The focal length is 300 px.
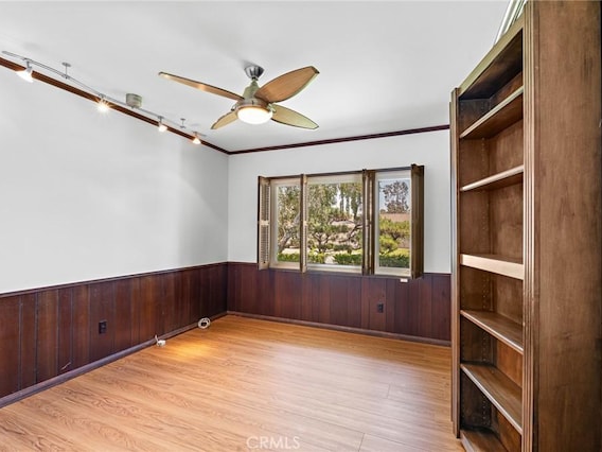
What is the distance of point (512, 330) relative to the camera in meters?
1.50

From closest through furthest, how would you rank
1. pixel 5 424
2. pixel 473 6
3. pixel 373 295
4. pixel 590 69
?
pixel 590 69 < pixel 473 6 < pixel 5 424 < pixel 373 295

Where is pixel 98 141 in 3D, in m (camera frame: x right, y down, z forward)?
(-1.99, -0.83, 2.93)

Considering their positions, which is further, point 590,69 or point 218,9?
point 218,9

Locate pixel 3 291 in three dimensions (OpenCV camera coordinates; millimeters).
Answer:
(-2261, 496, 2283)

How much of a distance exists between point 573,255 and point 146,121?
12.6 ft

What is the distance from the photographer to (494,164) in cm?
186

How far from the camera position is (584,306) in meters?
1.14

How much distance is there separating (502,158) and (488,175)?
0.15 meters

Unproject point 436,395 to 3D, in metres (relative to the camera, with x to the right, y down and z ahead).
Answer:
(1.11, 1.39, 2.44)

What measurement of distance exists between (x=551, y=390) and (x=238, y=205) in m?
4.24

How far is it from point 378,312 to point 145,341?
2827mm

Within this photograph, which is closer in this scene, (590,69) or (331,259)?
(590,69)

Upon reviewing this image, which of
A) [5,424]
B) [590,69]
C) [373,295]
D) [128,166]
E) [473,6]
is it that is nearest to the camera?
[590,69]

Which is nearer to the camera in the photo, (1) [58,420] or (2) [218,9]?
(2) [218,9]

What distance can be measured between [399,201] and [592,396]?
287 centimetres

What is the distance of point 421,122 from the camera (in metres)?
3.47

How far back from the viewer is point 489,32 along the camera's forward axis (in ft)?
6.18

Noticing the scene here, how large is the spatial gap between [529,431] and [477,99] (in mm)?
1793

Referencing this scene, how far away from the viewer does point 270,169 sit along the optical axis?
4.55 metres

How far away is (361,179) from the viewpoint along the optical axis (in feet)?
13.0

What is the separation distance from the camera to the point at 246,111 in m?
2.15

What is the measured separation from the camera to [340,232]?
13.6ft
